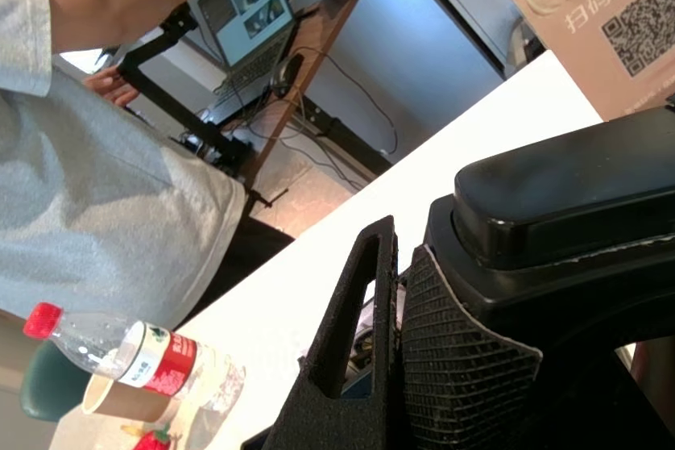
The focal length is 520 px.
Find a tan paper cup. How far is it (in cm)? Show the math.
Position in the image: (114, 399)
Endpoints: (84, 392), (163, 414)
Span in the image = sqrt((163 - 84)**2 + (414 - 392)**2) = 82 px
Actual span ~ 10.3 cm
Distance from the camera = focal length * actual span / span in the image = 520 * 10.3 / 82 = 65.3 cm
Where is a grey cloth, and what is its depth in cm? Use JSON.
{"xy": [53, 207], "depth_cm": 75.6}
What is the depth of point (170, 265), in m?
0.859
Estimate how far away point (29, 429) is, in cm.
183.1
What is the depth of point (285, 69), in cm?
112.5
